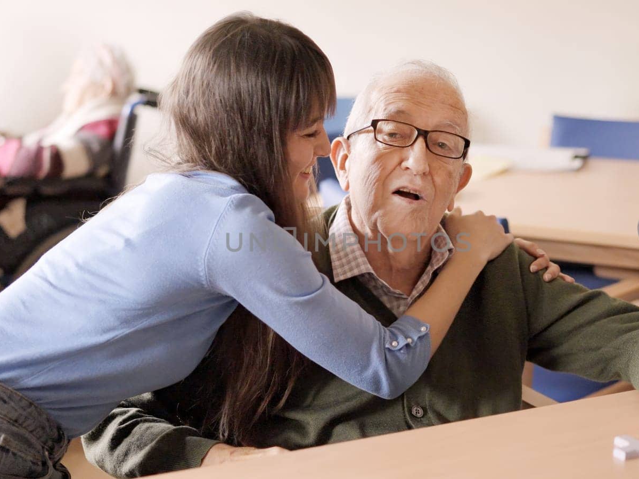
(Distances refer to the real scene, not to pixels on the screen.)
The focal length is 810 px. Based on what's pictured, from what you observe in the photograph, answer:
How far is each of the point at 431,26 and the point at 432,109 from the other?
2.76 meters

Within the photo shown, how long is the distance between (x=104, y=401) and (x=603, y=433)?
72 cm

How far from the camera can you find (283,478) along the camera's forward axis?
0.93 metres

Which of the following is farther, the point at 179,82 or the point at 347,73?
the point at 347,73

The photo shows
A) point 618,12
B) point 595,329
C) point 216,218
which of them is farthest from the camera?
point 618,12

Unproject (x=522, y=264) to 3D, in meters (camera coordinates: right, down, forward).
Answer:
(0.37, 0.05, 1.46)

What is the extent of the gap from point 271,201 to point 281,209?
0.8 inches

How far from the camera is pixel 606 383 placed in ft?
7.35

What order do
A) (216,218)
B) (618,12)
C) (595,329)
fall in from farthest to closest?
(618,12), (595,329), (216,218)

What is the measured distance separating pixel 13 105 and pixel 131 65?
26.6 inches

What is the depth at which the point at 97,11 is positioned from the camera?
4536 millimetres

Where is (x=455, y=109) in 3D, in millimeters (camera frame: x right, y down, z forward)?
(242, -230, 1428)

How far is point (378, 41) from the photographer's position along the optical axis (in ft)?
13.5

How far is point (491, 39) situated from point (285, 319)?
314 cm

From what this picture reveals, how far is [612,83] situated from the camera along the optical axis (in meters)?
3.73

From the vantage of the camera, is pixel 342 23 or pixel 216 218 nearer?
pixel 216 218

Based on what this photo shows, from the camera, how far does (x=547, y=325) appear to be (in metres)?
1.42

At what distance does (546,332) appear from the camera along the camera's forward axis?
142 centimetres

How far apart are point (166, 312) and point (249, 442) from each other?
319 mm

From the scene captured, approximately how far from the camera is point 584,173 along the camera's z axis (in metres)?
2.81

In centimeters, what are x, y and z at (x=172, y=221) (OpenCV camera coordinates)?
(-20, -2, 111)

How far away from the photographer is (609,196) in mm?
2442

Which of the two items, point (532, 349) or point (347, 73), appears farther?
point (347, 73)
